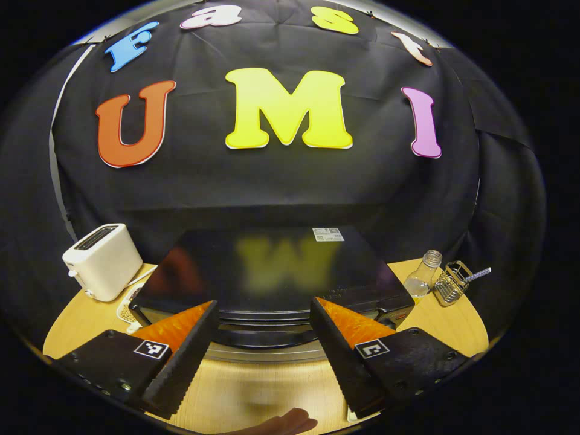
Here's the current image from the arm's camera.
Q: How far do you reckon the oven at 269,284 is from the surface at 244,82? A rough figure will do.
A: about 0.53 metres
Q: How far do you reckon the surface at 332,136 is from the bottle at 422,277? A rough figure will do.
A: about 0.43 metres
Q: How far do you reckon the surface at 157,332 is from the surface at 270,106? A rough figure will do.
A: about 0.53 metres
